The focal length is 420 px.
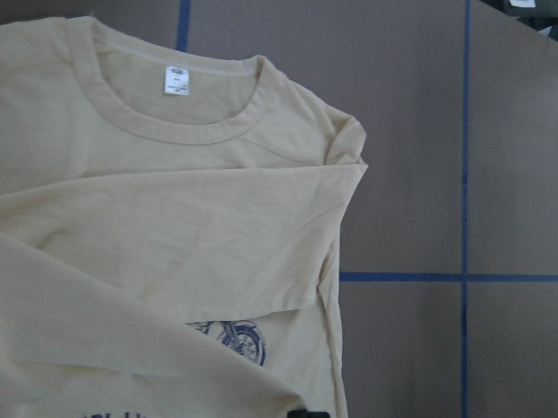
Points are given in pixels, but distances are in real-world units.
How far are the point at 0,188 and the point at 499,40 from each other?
0.61 m

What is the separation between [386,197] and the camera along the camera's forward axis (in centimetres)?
46.7

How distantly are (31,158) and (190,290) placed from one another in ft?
0.52

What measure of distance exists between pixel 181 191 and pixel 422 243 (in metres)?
0.29

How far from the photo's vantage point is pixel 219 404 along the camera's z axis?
21.3cm

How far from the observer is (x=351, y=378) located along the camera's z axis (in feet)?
1.43

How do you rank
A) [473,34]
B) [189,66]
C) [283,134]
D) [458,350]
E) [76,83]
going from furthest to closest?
[473,34] > [458,350] > [283,134] > [189,66] > [76,83]

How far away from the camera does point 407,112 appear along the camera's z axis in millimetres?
488

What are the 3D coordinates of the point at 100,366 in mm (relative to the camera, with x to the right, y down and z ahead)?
(-102, 90, 238)

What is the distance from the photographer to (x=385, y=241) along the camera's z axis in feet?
1.52

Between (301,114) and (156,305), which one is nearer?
(156,305)

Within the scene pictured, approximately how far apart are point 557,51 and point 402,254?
0.44m

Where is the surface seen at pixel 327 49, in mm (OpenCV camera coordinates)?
(50, -167, 438)

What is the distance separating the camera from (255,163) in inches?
15.50

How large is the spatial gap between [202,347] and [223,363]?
1.3 centimetres

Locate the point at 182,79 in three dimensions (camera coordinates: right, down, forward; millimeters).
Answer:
(-84, -113, 364)

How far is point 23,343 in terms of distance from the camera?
24.3cm

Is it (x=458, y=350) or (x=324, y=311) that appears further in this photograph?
(x=458, y=350)

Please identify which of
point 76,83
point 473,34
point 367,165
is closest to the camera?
point 76,83

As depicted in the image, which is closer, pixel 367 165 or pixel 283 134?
pixel 283 134

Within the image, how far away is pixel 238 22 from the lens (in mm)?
392

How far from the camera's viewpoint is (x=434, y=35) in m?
0.51

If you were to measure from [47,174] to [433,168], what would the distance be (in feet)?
1.34
